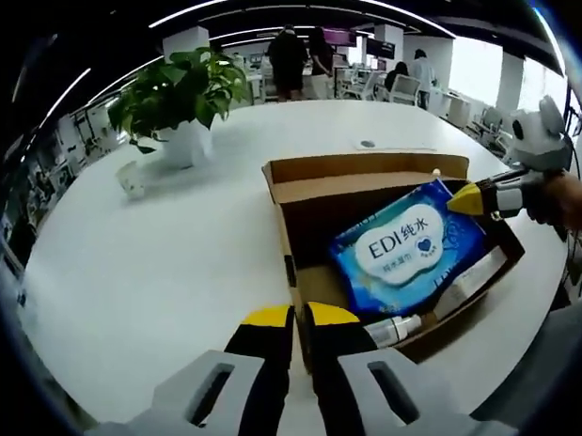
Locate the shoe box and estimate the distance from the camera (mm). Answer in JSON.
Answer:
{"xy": [318, 283], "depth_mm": 230}

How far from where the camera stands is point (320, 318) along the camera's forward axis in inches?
3.56

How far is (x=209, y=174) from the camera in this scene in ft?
1.423

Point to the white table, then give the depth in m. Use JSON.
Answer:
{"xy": [163, 266], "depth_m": 0.261}

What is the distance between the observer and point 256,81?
2.550 m

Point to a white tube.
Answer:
(468, 284)

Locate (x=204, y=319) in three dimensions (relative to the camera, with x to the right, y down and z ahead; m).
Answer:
(-0.107, 0.124, 0.204)

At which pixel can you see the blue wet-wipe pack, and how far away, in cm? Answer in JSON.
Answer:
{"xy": [407, 251], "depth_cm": 17.8}

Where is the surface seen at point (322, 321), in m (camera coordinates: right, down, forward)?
(0.014, 0.050, 0.086)

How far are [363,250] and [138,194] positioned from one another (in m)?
0.515

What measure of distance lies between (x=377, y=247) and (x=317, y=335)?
14.6cm

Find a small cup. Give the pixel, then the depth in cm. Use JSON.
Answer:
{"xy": [133, 176], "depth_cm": 37.5}

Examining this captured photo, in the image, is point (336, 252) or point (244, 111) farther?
point (244, 111)

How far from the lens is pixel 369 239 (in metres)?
0.202

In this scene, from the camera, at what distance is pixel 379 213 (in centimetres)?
21.4

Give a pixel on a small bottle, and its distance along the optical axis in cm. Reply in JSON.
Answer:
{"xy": [393, 329], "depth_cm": 15.4}

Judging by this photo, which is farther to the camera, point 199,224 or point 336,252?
point 199,224

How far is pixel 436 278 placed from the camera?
15.4 cm

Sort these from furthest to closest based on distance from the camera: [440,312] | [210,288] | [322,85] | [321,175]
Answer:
[322,85], [321,175], [210,288], [440,312]

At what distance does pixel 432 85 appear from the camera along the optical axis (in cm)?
231.4

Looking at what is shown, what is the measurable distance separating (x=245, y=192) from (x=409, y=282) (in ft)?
1.018

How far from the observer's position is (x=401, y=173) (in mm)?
342

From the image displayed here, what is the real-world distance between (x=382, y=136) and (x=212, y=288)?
0.592 m
